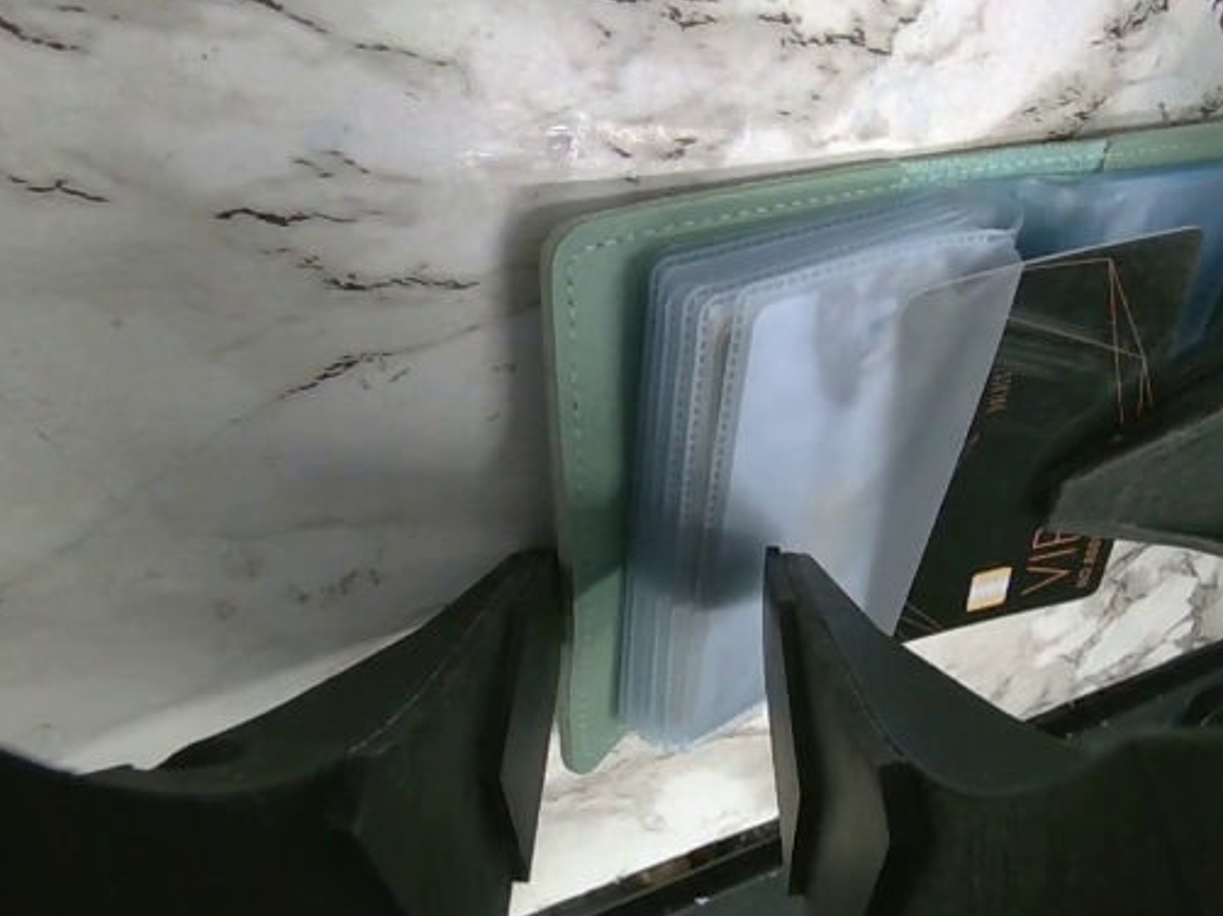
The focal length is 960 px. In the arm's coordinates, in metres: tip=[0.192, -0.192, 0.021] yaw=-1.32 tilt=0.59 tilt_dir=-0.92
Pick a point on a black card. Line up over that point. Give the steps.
Black card: pixel (1087, 344)
Where the gripper would land: (659, 573)
Error right in the picture ~ 0.077 m
Error up in the picture ~ 0.024 m
Picture right, in the arm's axes = (cos(yaw), sin(yaw)) = (cos(-1.32), sin(-1.32)) = (0.248, -0.969)
Picture up, in the arm's axes = (-sin(yaw), cos(yaw)) = (0.969, 0.248)
Move = error right * picture right + error up * picture up = 0.077 * (0.248, -0.969) + 0.024 * (0.969, 0.248) = (0.042, -0.069) m
Goal = tip + move = (0.192, -0.192) + (0.042, -0.069) = (0.234, -0.261) m
Length of the move = sqrt(0.042**2 + (-0.069)**2) = 0.081 m
Lined up to begin with (within 0.02 m)? 0.081 >= 0.02, so no
